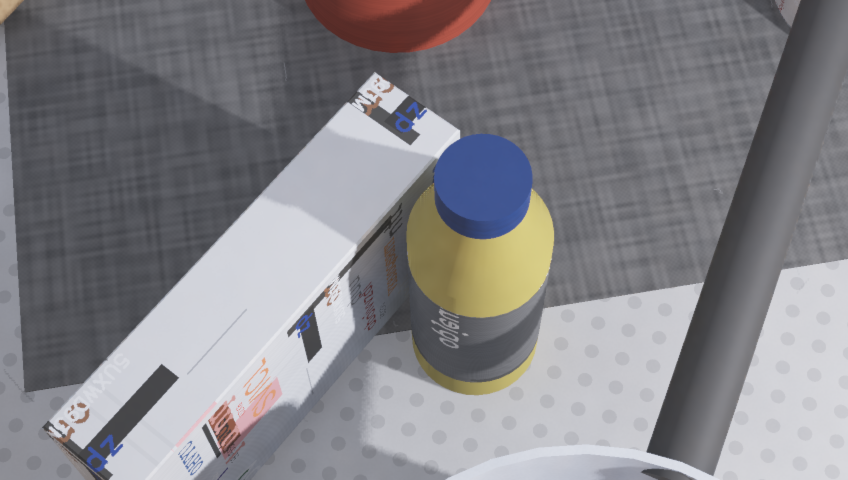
Range to the bottle @ (478, 266)? A rough figure will do. Use a full sentence.
Answer: The estimated depth of the bottle @ (478, 266) from the camera is 18 inches.
what is distance of pixel (259, 337) to the camera
A rough figure will do. Use a full sentence.
Answer: From the lens, pixel (259, 337) is about 18 inches away.
Between pixel (593, 18) and pixel (455, 168), which is at greater depth? Use a full sentence.
Answer: Looking at pixel (593, 18) and pixel (455, 168), the one further back is pixel (593, 18).
i need the depth for pixel (277, 168)
A rough figure will do. Use a full sentence.
Answer: Measured from the camera, pixel (277, 168) is 23 inches away.
How far is pixel (455, 320) from where the picture was taken? A rough figure will do. Use a full sentence.
Answer: The distance from the camera to pixel (455, 320) is 19 inches.
